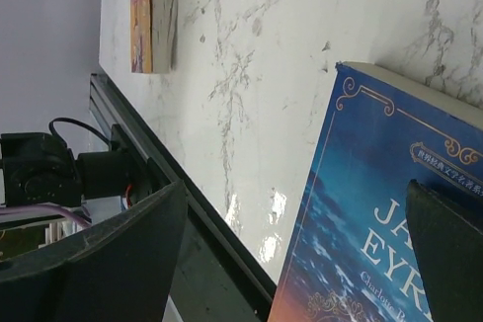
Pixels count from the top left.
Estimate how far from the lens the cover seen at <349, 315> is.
18.6 cm

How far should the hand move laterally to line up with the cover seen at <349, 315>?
2.5 cm to the right

